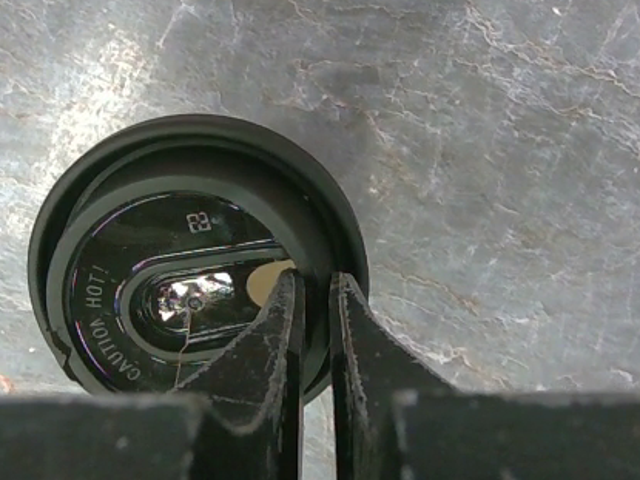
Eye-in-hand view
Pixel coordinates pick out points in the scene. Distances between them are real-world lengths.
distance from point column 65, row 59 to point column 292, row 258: 7.3 inches.
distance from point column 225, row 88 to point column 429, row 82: 3.6 inches.
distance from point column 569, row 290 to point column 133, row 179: 9.0 inches.
